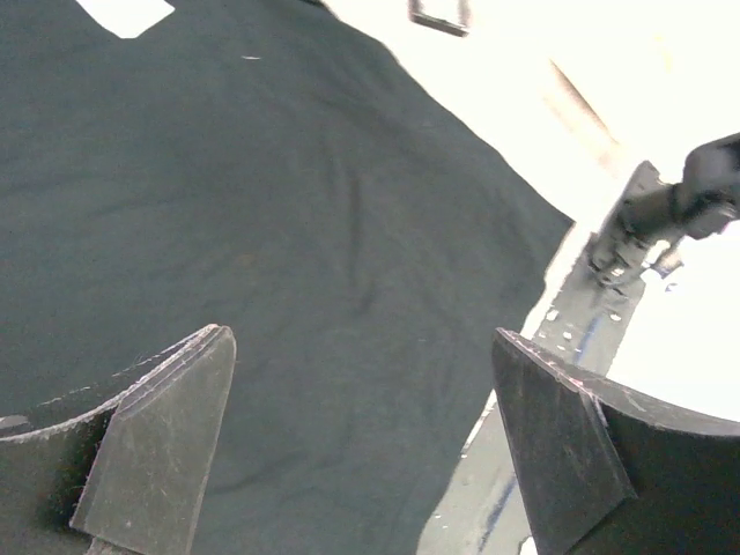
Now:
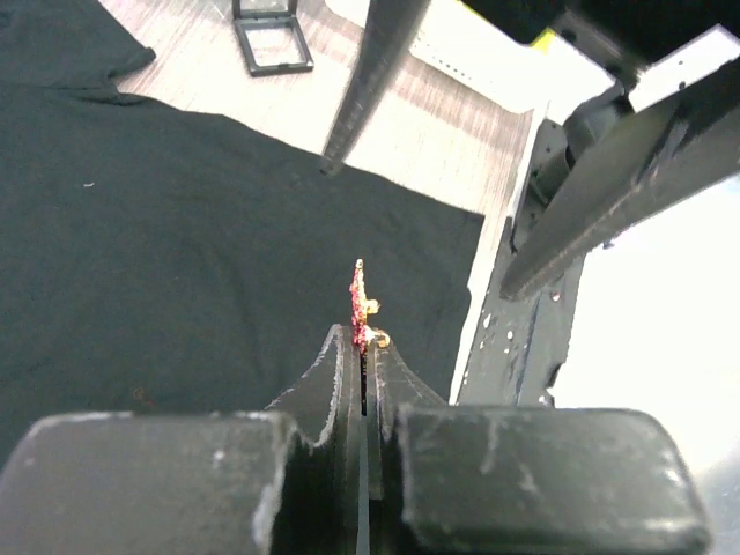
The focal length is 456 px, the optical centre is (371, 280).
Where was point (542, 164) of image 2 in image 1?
[636, 197]
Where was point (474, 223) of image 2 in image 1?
[564, 225]
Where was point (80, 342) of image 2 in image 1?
[205, 194]
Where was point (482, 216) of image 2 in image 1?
[573, 222]
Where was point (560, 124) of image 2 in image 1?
[654, 168]
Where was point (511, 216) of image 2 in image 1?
[596, 233]
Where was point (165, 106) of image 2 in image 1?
[334, 15]
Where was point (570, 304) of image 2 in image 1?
[623, 327]
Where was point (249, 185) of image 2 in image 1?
[386, 114]
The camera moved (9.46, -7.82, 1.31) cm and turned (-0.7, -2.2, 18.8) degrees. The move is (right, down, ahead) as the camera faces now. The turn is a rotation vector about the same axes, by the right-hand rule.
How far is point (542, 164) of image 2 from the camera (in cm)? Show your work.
Same point in image 1: (636, 197)
Lens distortion: small
With the camera's turn undone = (636, 197) rotated by (0.7, 2.2, -18.8) degrees = (617, 103)
Parallax in x = 617 - 542 = 75 px
Pixels from centre = 617 - 371 = 246 px
Depth = (focal length * move right - pixels from centre * move ahead) / parallax = (456 * 9.46 - 246 * 1.31) / 75 = (4313.76 - 322.26) / 75 = 3991.5 / 75 = 53.2 cm
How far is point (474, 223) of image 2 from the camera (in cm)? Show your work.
Same point in image 1: (564, 225)
Lens distortion: small
With the camera's turn undone = (564, 225) rotated by (0.7, 2.2, -18.8) degrees = (555, 155)
Parallax in x = 555 - 474 = 81 px
Pixels from centre = 555 - 371 = 184 px
Depth = (focal length * move right - pixels from centre * move ahead) / parallax = (456 * 9.46 - 184 * 1.31) / 81 = (4313.76 - 241.04) / 81 = 4072.72 / 81 = 50.3 cm
